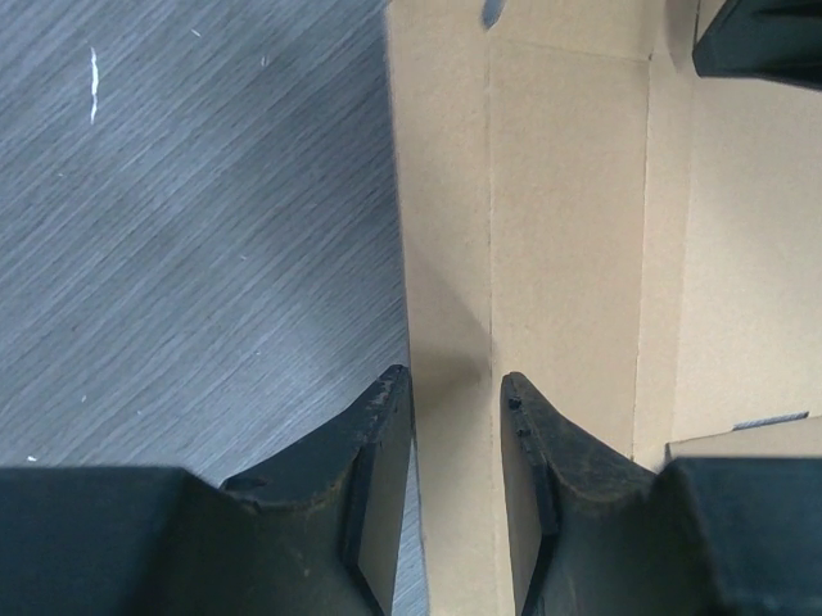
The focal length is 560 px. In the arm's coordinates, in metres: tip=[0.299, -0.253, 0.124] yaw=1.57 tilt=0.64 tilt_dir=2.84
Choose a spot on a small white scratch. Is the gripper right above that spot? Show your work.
Small white scratch: pixel (93, 48)
Going straight down, the gripper lands at: (405, 290)
Gap right in the image ≈ -0.111 m
Gap up in the image ≈ 0.097 m
Image right, in the arm's axes = (cos(yaw), sin(yaw)) = (cos(1.57), sin(1.57)) = (0.001, 1.000)
Image up, in the arm's axes = (-sin(yaw), cos(yaw)) = (-1.000, 0.001)
Move = gap right * image right + gap up * image up = -0.111 * (0.001, 1.000) + 0.097 * (-1.000, 0.001) = (-0.097, -0.111) m
Target = tip + move = (0.299, -0.253) + (-0.097, -0.111) = (0.202, -0.364) m
Distance to move = sqrt((-0.097)^2 + (-0.111)^2) = 0.147 m
Lined up (within 0.02 m)? 0.147 >= 0.02, so no
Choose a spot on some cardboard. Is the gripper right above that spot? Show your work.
Cardboard: pixel (680, 253)
Going straight down, the gripper lands at: (405, 290)
Gap right in the image ≈ 0.133 m
Gap up in the image ≈ 0.013 m
Image right, in the arm's axes = (cos(yaw), sin(yaw)) = (cos(1.57), sin(1.57)) = (0.001, 1.000)
Image up, in the arm's axes = (-sin(yaw), cos(yaw)) = (-1.000, 0.001)
Move = gap right * image right + gap up * image up = 0.133 * (0.001, 1.000) + 0.013 * (-1.000, 0.001) = (-0.013, 0.133) m
Target = tip + move = (0.299, -0.253) + (-0.013, 0.133) = (0.286, -0.120) m
Distance to move = sqrt((-0.013)^2 + 0.133^2) = 0.134 m
Lined up (within 0.02 m)? 0.134 >= 0.02, so no
